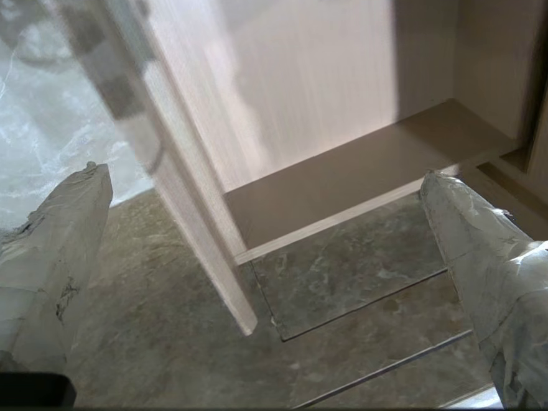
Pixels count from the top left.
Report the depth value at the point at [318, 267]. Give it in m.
0.591

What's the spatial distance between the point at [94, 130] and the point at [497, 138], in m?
0.623

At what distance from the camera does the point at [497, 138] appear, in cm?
51.1

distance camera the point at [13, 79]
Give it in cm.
60.6

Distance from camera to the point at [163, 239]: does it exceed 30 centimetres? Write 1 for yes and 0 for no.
1

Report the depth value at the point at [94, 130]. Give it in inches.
27.5

